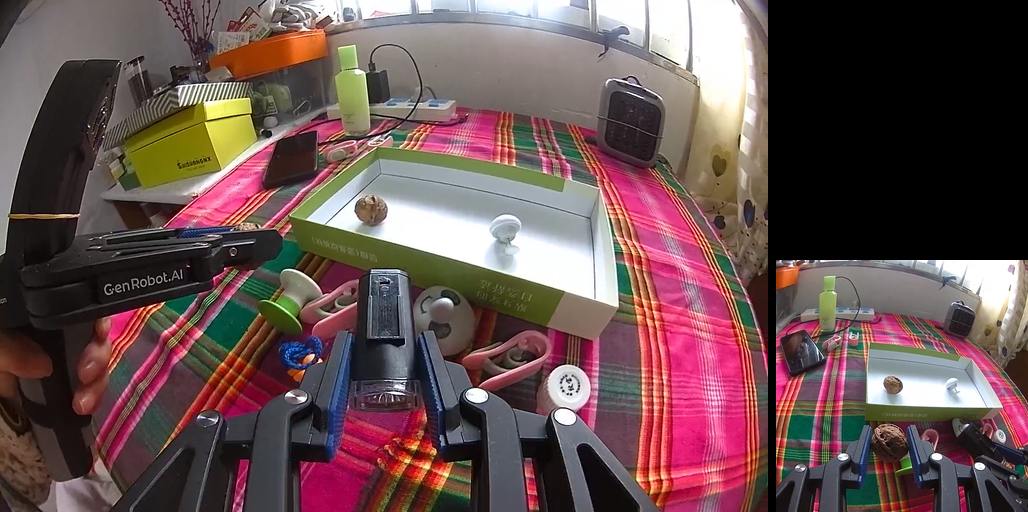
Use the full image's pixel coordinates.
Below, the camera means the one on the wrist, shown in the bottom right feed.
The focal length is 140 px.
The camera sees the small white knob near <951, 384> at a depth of 252 mm.
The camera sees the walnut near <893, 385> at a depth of 207 mm.
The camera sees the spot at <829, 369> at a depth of 232 mm.
